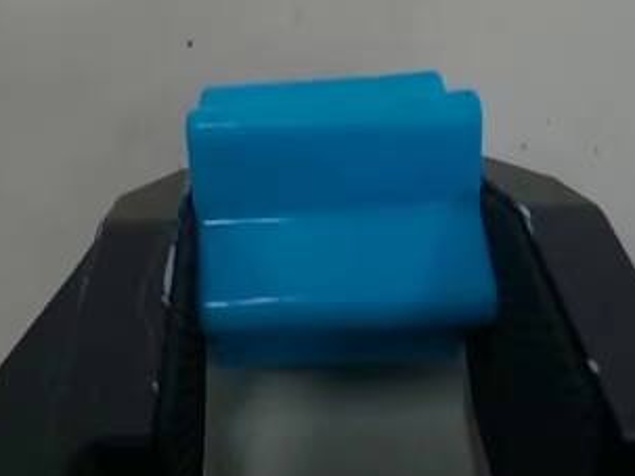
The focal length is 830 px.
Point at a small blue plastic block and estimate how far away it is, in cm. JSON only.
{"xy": [336, 187], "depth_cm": 8.3}
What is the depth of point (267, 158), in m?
0.083
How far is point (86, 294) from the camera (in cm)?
6.9
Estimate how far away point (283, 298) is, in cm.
7.8
